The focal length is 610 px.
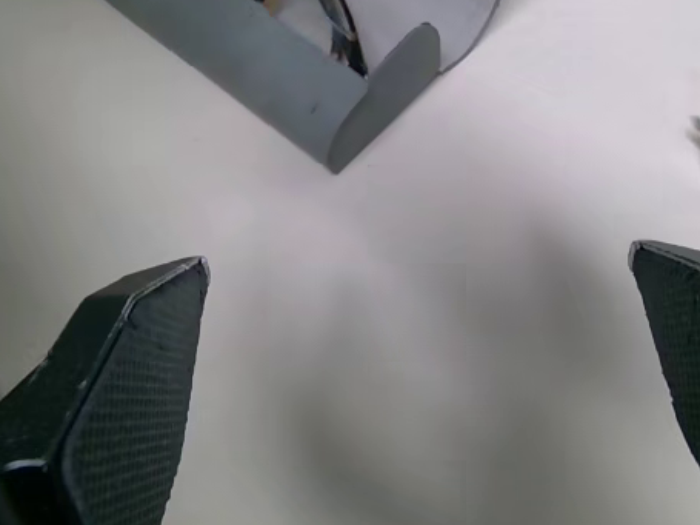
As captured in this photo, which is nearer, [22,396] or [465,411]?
[22,396]

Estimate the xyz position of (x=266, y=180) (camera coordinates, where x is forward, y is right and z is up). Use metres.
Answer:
(0.192, -0.026, 0.026)

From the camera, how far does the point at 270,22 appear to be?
182 millimetres

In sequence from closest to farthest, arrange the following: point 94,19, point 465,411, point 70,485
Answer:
point 70,485, point 465,411, point 94,19

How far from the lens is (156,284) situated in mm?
81

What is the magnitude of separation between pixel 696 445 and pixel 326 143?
5.12 inches

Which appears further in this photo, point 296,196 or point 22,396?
point 296,196

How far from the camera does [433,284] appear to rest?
176mm

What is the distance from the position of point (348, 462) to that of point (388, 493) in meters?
0.012

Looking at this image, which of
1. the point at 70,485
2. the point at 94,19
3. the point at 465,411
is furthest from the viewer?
the point at 94,19

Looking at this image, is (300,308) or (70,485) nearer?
(70,485)

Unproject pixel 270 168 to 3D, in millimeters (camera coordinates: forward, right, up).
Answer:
(195, -25, 30)

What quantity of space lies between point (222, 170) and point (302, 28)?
69 millimetres

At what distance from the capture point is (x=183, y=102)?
8.10 inches

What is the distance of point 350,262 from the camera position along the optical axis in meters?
0.179

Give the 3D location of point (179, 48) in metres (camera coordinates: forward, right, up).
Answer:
(0.208, -0.059, 0.074)

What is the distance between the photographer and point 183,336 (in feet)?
0.296

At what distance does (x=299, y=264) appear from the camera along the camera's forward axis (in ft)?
0.585

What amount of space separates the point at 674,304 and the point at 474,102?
0.451ft

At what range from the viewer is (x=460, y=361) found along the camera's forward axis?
0.533 feet

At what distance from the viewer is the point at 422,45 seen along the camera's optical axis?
0.646 feet

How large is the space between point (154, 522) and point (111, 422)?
18 millimetres

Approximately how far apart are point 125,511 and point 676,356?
0.076 meters
